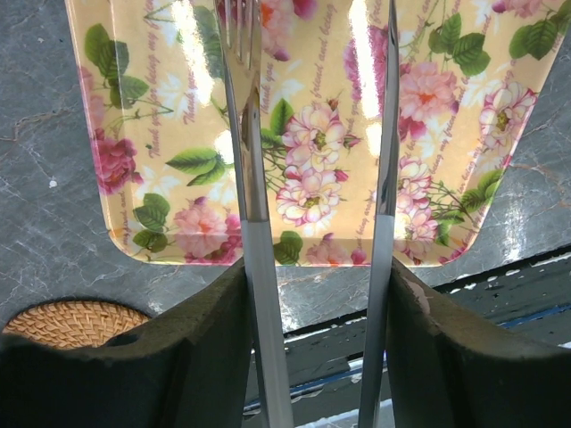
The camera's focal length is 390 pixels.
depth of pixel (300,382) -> 32 centimetres.
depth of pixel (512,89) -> 19 centimetres.
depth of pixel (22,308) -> 25 centimetres.
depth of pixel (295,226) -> 23 centimetres.
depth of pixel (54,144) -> 20 centimetres.
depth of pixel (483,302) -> 29 centimetres.
